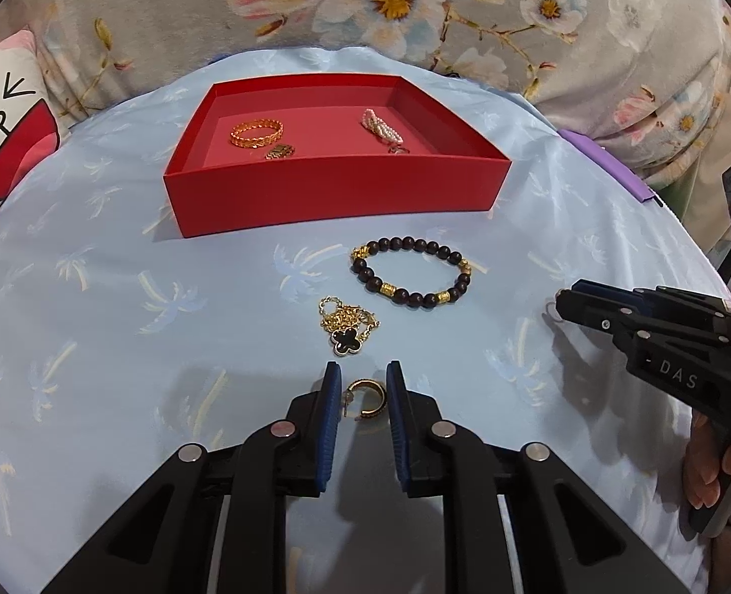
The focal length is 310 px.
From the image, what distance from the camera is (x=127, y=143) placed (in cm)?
25.3

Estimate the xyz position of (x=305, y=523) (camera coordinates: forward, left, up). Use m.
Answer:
(0.091, 0.022, -0.085)

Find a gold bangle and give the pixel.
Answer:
[255,132]

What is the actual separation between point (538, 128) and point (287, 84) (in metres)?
0.445

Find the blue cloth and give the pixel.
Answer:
(112,316)

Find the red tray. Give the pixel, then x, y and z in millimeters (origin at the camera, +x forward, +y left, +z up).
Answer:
[336, 193], at (187, 18, 65)

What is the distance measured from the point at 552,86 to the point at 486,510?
72.0 cm

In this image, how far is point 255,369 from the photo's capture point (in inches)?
5.11

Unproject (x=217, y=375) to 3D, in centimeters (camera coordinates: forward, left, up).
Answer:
(12.4, 6.6, -3.6)

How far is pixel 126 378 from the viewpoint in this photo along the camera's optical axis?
0.370ft

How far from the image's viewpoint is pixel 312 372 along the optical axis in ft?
0.437

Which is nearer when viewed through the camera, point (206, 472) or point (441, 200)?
point (206, 472)

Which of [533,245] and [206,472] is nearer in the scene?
[206,472]

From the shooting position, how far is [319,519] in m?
0.093

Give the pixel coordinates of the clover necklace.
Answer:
(345, 327)

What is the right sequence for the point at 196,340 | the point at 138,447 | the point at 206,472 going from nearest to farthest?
the point at 206,472, the point at 138,447, the point at 196,340

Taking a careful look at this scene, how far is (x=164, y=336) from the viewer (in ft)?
0.431

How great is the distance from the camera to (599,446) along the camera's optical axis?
0.116 metres

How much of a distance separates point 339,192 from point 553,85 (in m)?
0.608

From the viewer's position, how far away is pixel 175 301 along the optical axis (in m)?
0.146

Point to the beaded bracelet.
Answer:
(411,278)

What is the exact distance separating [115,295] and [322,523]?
0.166m
